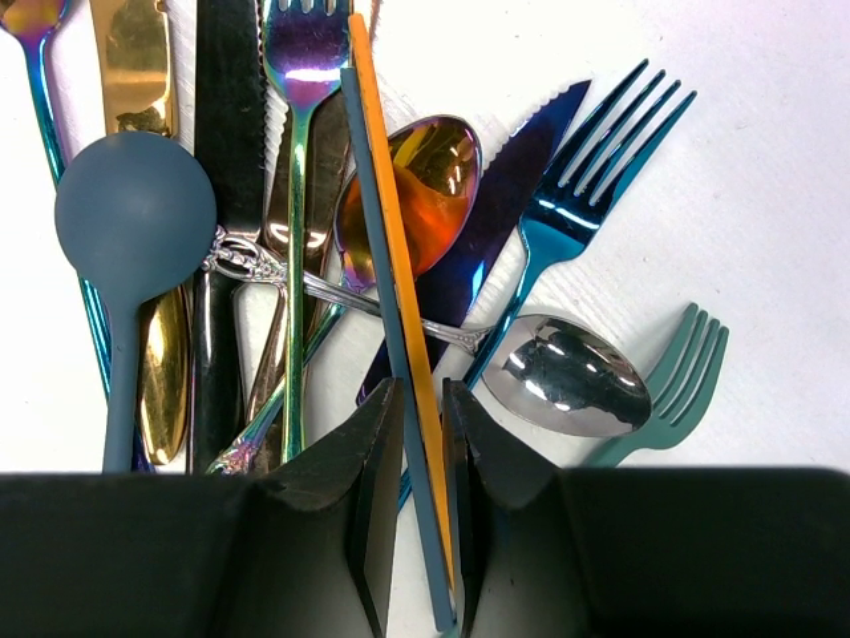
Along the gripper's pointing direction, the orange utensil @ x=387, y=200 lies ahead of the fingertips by 3.2cm.
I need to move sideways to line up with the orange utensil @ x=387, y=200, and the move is 0.9cm left.
